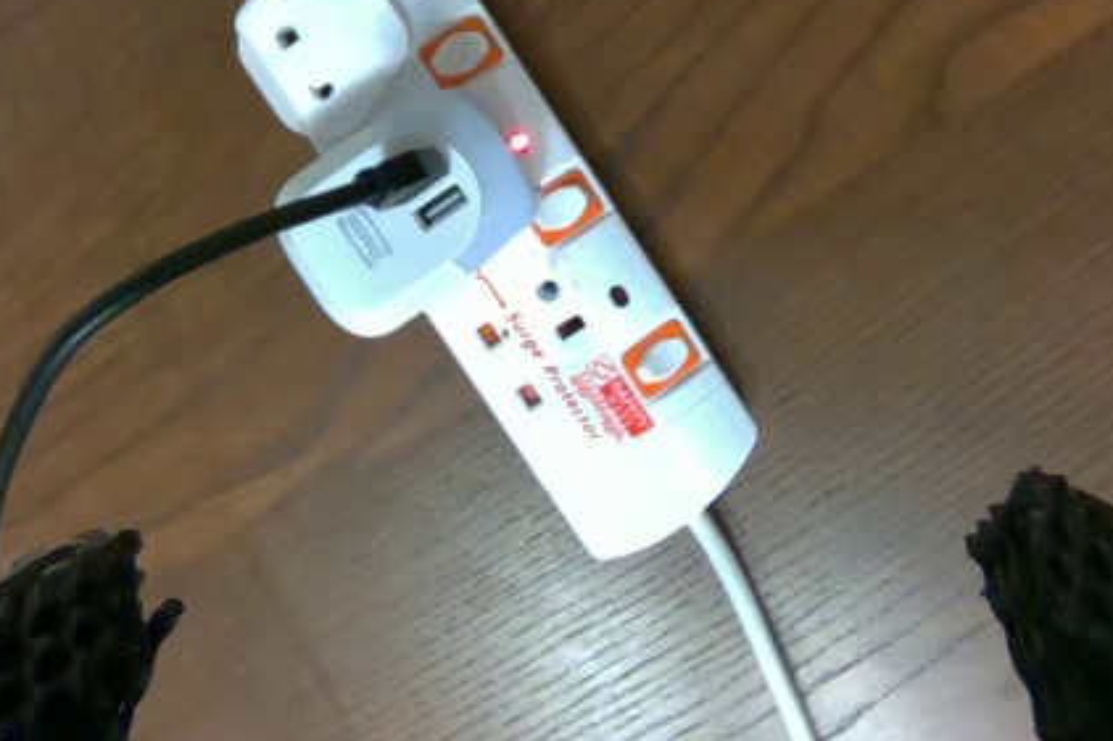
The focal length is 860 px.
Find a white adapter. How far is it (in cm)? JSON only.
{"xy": [386, 69], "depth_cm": 25.0}
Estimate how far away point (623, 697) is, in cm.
30.1
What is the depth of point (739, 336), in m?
0.280
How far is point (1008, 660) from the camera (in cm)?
28.4
